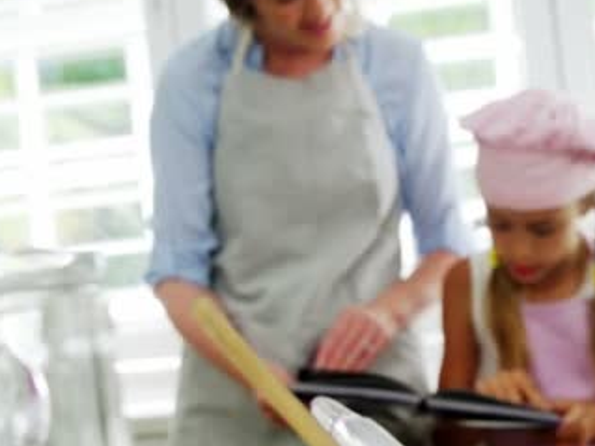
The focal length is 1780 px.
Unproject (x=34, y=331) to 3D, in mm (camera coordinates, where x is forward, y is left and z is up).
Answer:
(762, 113, -46)

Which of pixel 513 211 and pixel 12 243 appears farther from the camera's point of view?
pixel 12 243

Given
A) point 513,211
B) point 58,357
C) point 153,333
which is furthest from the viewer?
point 153,333

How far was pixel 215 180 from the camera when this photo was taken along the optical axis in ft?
6.07

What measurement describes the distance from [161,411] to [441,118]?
86cm

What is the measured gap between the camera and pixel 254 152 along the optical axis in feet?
6.04

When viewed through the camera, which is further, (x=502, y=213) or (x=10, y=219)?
(x=10, y=219)

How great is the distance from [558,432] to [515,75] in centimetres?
126

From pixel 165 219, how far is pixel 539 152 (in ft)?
1.36

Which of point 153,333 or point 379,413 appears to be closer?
point 379,413

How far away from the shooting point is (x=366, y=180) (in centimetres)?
180

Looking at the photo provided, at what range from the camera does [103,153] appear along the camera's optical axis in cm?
294

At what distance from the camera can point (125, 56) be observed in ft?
9.65

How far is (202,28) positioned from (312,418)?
7.73 feet

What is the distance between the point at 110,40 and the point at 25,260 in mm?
2187

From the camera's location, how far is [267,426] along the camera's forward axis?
1.84 meters

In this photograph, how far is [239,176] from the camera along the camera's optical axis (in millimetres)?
1834

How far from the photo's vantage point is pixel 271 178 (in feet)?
5.98

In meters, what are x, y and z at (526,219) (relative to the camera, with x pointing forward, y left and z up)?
(1.67, -0.22, 0.00)

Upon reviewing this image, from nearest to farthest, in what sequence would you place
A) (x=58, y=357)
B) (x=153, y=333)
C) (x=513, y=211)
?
(x=58, y=357)
(x=513, y=211)
(x=153, y=333)

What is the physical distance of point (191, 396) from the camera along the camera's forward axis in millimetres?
1897

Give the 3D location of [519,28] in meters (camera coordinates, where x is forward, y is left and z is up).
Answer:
(2.76, -0.34, 0.30)

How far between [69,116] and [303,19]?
1.34 meters
